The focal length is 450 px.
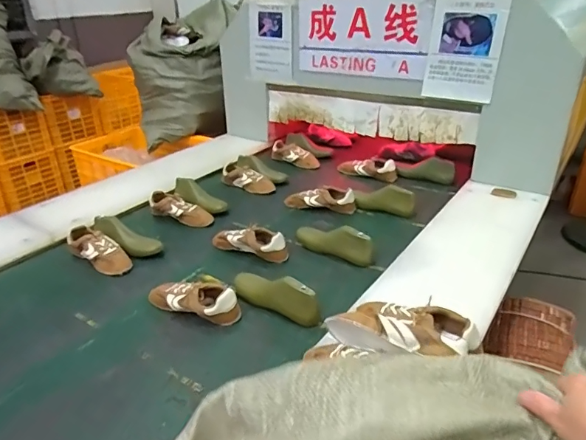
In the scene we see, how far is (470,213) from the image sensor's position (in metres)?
1.294

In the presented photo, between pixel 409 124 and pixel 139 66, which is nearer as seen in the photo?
pixel 409 124

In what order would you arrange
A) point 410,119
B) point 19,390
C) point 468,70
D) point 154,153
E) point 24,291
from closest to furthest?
point 19,390 → point 24,291 → point 468,70 → point 410,119 → point 154,153

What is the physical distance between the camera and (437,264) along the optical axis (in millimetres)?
1027

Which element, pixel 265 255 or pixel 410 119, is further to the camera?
pixel 410 119

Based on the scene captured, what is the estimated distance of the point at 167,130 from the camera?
205.7cm

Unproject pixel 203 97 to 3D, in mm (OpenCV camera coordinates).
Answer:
(-417, -569, 2095)

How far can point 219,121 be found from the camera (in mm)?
2148

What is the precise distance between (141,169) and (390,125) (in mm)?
954

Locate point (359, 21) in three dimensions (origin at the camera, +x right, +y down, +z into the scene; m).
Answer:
(0.224, -0.671, 1.525)

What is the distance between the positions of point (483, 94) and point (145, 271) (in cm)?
112.0

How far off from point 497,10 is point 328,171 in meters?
0.770

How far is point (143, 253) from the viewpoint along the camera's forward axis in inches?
47.62

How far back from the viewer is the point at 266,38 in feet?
5.784

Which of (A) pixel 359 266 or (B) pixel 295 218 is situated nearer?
(A) pixel 359 266

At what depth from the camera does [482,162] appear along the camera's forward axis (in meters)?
1.472

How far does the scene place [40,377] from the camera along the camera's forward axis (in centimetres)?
85.0

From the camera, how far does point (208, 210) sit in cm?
140.4

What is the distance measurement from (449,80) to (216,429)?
4.231 ft

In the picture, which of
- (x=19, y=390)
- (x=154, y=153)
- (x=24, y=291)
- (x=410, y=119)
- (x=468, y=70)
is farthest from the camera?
(x=154, y=153)

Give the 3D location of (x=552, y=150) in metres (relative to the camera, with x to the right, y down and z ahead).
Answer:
(0.766, -0.206, 1.329)

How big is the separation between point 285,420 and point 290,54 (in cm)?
154.9

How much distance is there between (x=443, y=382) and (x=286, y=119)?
5.155ft
